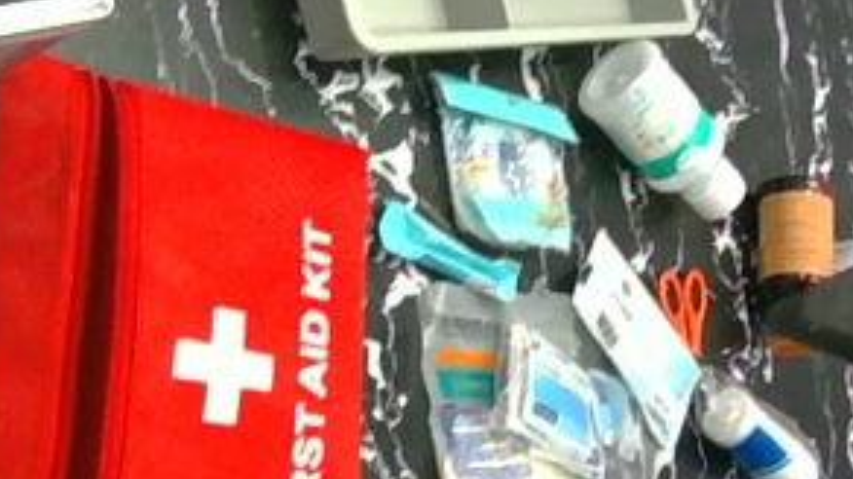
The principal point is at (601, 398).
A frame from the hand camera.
If the camera's axes are x forward, y right, z up, what are the coordinates of the white bottle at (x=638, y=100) relative to the camera, in cm?
(54.3, 1.8, 14.2)
